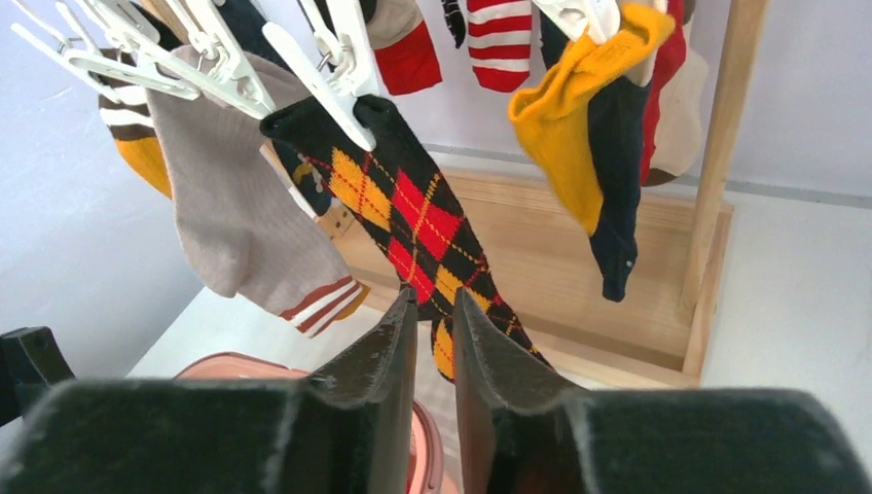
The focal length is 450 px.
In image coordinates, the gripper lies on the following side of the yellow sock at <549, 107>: left.
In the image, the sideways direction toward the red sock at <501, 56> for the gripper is right.
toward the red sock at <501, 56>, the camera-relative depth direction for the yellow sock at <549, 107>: farther
